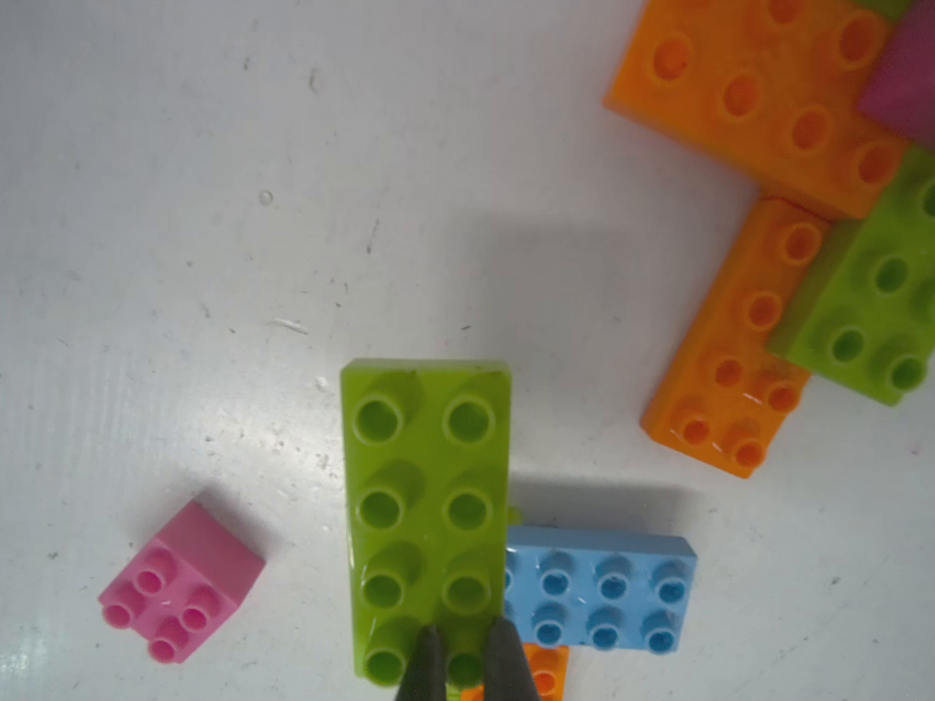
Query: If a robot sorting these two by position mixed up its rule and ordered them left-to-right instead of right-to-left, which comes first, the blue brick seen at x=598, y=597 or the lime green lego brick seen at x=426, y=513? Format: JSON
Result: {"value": "the lime green lego brick"}
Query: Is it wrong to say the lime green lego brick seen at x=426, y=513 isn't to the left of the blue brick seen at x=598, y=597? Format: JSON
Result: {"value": "yes"}
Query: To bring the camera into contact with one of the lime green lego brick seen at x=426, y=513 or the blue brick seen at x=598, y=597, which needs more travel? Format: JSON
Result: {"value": "the blue brick"}
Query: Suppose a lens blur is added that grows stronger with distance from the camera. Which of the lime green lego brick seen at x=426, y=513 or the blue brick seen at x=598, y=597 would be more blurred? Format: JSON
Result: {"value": "the blue brick"}
